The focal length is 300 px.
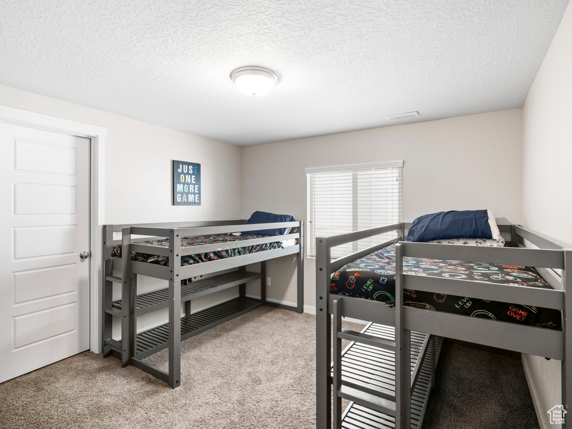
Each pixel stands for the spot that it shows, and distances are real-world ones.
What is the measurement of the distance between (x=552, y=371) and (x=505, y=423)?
0.49 metres

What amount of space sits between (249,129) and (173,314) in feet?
6.93

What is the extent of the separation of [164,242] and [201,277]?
112cm

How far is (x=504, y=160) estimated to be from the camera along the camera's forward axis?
108 inches

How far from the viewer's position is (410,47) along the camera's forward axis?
66.2 inches

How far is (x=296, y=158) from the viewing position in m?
3.92

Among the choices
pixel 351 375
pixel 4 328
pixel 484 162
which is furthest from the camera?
pixel 484 162

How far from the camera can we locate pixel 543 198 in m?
1.93

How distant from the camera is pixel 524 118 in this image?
258 centimetres

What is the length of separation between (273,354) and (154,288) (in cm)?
151

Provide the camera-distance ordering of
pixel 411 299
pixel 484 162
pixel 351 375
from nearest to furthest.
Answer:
pixel 411 299 < pixel 351 375 < pixel 484 162

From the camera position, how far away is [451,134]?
9.77 feet

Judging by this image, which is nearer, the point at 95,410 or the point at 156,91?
the point at 95,410

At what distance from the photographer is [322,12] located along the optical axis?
4.54 ft

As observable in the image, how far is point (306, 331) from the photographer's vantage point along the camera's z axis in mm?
3209

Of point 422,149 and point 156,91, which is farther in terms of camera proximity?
point 422,149

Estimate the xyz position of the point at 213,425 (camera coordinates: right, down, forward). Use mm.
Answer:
(-430, 1252, 1807)

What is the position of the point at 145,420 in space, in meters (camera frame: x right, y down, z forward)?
(-0.85, 1.25, 1.85)

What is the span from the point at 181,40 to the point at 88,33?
46cm

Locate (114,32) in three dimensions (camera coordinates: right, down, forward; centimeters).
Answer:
(-87, -92, 154)

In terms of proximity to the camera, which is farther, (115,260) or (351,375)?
(115,260)

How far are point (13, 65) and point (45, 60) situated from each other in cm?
26

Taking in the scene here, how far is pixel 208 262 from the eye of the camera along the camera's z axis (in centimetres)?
249
